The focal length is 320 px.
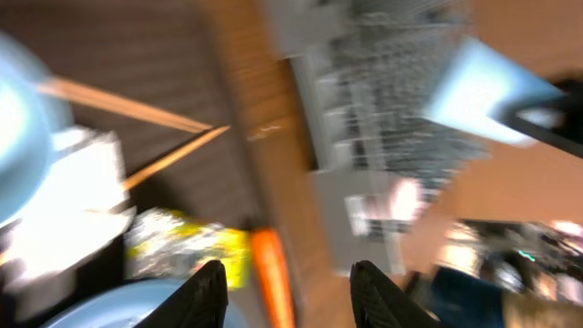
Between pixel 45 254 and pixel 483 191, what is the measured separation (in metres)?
0.935

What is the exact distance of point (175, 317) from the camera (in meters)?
0.061

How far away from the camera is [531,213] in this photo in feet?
2.620

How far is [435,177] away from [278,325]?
42.1cm

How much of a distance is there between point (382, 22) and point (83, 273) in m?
0.563

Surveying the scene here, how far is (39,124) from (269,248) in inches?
8.86

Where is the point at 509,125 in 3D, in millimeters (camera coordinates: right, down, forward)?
(179, -32, 259)

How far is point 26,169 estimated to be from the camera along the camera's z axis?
19.9 cm

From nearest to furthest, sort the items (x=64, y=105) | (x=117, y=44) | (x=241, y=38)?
1. (x=64, y=105)
2. (x=117, y=44)
3. (x=241, y=38)

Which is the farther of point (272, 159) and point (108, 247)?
point (272, 159)

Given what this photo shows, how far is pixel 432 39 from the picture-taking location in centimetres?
71.3

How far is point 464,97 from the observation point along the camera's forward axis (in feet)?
0.863

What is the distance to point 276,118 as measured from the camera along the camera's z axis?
1.293 feet

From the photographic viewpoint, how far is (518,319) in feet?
3.191

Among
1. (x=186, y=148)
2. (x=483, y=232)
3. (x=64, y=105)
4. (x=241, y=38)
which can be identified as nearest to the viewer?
(x=64, y=105)

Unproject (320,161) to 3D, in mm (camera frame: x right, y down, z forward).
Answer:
(38, -3, 425)

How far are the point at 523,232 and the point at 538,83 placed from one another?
283.2cm

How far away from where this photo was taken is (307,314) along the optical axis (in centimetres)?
41.4

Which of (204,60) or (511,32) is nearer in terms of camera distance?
(204,60)

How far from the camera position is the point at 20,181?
196mm

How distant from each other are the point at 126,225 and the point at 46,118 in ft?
0.329

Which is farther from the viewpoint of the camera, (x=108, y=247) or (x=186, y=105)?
(x=186, y=105)

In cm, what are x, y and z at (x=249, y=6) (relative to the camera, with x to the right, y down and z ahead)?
(-4.9, -18.5, 37.2)
